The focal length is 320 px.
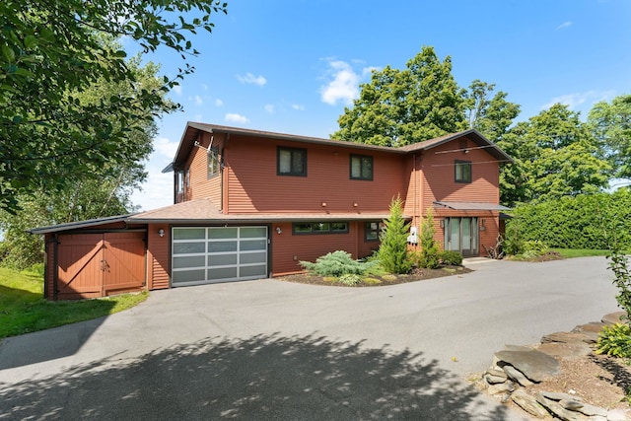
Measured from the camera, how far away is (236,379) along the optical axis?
473 cm

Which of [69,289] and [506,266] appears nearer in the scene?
[69,289]

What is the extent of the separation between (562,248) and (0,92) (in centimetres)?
2755

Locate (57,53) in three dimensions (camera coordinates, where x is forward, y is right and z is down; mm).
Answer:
(2738, -2214, -1346)

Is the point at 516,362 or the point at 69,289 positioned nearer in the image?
the point at 516,362

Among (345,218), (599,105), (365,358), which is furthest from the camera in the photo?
(599,105)

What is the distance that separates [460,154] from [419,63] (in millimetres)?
15102

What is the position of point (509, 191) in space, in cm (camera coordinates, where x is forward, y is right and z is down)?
(2905, 1764, -171)

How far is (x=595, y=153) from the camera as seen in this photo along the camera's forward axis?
32.3m

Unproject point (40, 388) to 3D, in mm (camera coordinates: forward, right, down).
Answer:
(4555, -3921, 2549)

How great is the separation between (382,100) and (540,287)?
22.6 m

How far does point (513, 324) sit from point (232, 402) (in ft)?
20.6

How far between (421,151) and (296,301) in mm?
10403

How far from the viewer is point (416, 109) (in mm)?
27688

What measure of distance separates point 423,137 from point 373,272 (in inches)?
681

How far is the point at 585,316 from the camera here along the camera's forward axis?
7.59m

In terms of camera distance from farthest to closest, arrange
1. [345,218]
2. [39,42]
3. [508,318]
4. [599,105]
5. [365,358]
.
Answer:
[599,105], [345,218], [508,318], [365,358], [39,42]

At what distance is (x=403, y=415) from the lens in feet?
12.3

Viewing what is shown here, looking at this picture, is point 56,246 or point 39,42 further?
point 56,246

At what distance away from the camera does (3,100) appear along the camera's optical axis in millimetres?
2049

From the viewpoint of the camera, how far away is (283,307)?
351 inches

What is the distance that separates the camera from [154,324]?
296 inches

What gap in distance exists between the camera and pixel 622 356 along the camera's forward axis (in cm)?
454
